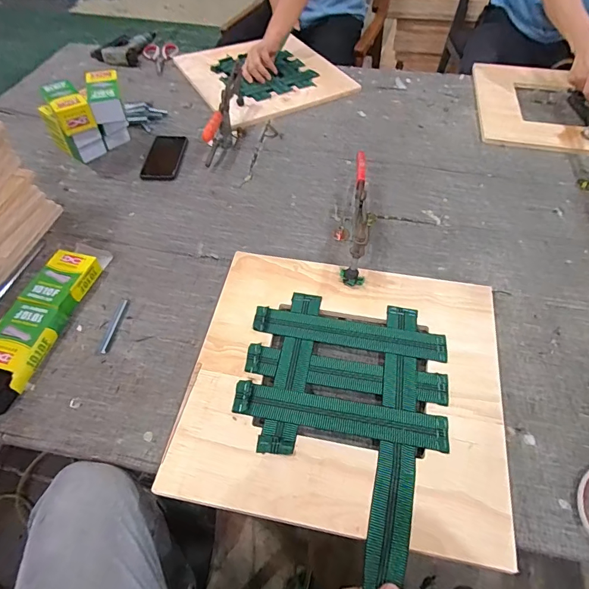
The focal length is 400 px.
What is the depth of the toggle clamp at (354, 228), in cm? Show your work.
Edge pixels: (365, 155), (343, 283)
True span across the line of sight ≈ 23.5 cm
Apparent span = √((365 − 343)² + (283 − 155)²) = 130 px
Distance from the camera = focal length × true span ÷ apparent span = 400 × 23.5 ÷ 130 = 72.3 cm
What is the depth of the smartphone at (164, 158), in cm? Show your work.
Edge pixels: (171, 136), (156, 180)
True span across the line of sight ≈ 10.7 cm
Apparent span = √((171 − 156)² + (180 − 136)²) = 46 px
Distance from the camera = focal length × true span ÷ apparent span = 400 × 10.7 ÷ 46 = 93.0 cm
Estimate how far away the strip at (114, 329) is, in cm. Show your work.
Edge pixels: (126, 299), (101, 354)
True span across the line of sight ≈ 9.7 cm
Apparent span = √((126 − 101)² + (354 − 299)²) = 60 px
Distance from the camera = focal length × true span ÷ apparent span = 400 × 9.7 ÷ 60 = 64.7 cm
